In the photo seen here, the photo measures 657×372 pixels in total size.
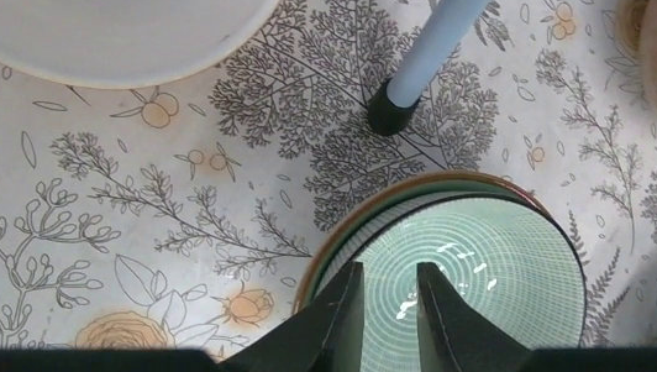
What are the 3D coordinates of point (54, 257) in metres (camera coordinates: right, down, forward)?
(-0.108, 0.029, 0.227)

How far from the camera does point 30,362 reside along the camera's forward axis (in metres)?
0.037

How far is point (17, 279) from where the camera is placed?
0.740 ft

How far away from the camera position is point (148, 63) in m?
0.172

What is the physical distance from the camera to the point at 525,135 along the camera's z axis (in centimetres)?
26.1

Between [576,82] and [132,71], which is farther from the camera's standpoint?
[576,82]

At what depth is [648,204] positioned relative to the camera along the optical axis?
0.285 m

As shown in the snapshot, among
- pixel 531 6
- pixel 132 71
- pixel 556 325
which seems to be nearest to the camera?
pixel 132 71

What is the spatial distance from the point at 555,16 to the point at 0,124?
244 millimetres

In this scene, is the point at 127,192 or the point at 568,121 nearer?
the point at 127,192

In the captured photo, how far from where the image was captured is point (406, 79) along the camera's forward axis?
19.8cm

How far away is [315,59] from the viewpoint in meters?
0.234

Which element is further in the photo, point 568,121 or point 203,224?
point 568,121

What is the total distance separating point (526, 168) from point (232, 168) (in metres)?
0.145

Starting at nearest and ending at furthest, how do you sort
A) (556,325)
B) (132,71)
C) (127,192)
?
(132,71)
(556,325)
(127,192)

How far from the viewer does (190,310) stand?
242mm

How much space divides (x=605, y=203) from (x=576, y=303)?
0.106m

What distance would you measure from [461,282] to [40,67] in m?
0.159

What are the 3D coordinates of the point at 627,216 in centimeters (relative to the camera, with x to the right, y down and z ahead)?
(17.1, 1.7, 28.4)

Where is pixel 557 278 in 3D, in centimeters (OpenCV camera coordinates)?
(9.1, 3.7, 19.9)

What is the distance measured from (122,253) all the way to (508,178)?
0.598 ft

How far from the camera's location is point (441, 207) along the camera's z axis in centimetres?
18.1

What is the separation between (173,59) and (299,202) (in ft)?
0.299
